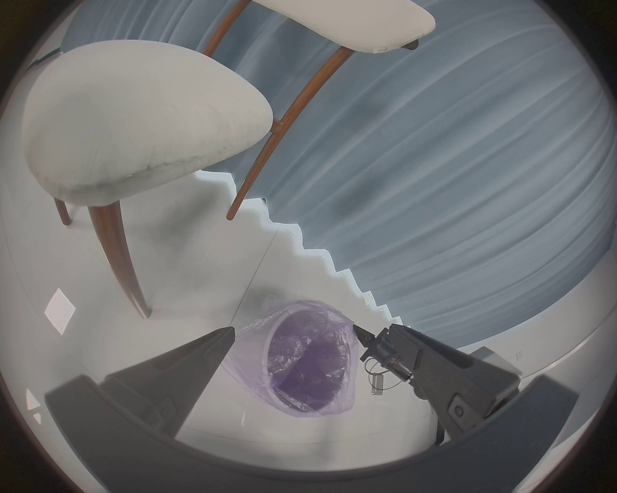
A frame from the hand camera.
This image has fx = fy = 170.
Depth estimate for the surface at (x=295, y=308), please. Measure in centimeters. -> 33.4 cm.
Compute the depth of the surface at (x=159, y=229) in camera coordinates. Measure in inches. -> 16.0 in.
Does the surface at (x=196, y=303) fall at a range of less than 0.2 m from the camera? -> No.
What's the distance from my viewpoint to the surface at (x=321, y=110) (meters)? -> 0.408 m.
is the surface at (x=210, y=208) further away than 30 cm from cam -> Yes.
